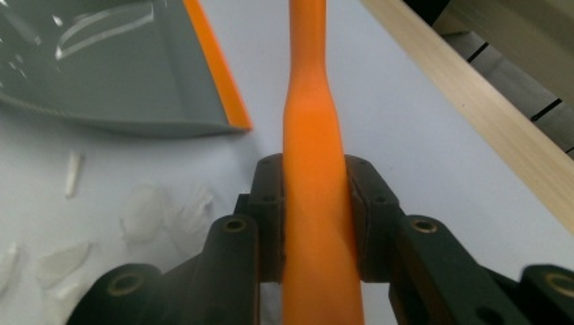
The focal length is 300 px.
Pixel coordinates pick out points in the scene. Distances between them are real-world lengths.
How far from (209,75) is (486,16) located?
1.40m

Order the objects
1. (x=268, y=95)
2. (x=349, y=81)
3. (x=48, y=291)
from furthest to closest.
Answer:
(x=349, y=81) > (x=268, y=95) > (x=48, y=291)

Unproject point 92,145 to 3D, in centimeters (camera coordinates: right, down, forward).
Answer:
(-11.7, -1.0, 17.7)

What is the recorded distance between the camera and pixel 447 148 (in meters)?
0.22

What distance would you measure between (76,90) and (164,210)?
113 millimetres

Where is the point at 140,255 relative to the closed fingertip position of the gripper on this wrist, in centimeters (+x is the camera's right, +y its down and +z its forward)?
(-8.1, 4.0, 3.3)

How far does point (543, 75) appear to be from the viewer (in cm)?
106.9

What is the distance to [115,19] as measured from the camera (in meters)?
0.25

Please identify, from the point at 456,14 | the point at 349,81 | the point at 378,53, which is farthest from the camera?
the point at 456,14

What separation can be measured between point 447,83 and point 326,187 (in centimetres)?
28.0

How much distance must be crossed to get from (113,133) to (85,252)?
7.6 centimetres

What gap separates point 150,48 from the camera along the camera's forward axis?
233mm

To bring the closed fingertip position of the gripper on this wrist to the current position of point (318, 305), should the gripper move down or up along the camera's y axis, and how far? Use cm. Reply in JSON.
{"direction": "down", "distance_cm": 2.8}

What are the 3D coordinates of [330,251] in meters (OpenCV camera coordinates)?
(0.012, 0.023, 0.077)

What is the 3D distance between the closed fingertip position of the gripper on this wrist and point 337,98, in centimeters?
13.9

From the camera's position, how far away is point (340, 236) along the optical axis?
0.08m

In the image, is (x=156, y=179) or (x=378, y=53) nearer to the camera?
(x=156, y=179)

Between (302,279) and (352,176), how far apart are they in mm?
33

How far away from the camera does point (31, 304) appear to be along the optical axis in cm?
12.7

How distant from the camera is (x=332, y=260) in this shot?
0.07m

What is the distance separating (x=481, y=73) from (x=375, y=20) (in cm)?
153.9

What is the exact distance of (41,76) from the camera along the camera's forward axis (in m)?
0.20

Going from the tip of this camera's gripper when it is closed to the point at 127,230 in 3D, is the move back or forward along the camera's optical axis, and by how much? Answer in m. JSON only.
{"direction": "forward", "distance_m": 0.039}

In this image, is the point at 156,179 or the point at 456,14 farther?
the point at 456,14

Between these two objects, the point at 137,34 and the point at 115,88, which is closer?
the point at 115,88

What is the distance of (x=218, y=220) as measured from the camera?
0.241ft

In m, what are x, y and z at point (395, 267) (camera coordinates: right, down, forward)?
(0.026, 0.025, 0.071)
